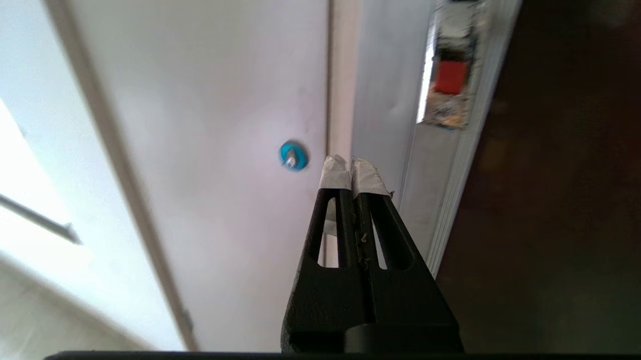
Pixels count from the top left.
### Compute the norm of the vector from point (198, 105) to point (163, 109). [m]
It comes to 0.092 m.

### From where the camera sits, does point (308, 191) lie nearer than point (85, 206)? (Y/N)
Y

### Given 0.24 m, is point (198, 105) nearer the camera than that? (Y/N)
N

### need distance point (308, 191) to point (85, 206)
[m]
About 0.685 m, straight-line.

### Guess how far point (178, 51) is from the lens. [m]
0.498 m, roughly.

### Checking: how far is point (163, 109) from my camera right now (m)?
I'd estimate 0.579 m.

